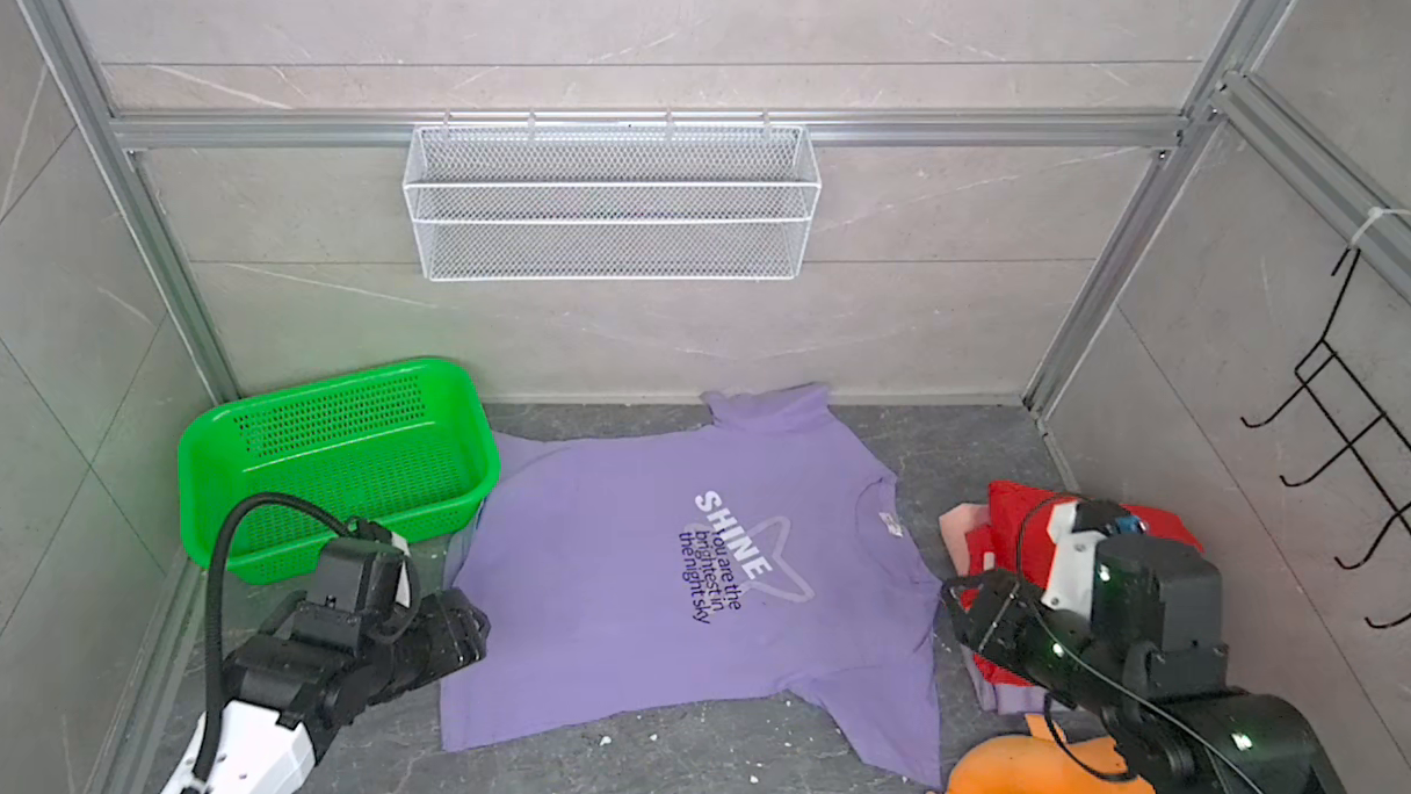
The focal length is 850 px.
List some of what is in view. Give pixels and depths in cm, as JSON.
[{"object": "white wire mesh shelf", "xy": [468, 211], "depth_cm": 89.7}]
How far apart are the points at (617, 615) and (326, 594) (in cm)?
47.1
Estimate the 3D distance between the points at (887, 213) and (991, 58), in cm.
19.5
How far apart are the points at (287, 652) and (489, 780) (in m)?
0.397
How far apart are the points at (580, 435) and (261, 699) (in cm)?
72.0
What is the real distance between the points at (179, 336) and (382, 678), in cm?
70.5
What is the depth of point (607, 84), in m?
0.908
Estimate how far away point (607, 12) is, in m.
0.849
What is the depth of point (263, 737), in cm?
51.0
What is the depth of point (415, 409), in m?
1.182
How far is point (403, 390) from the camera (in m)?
1.157
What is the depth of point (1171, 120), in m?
0.942
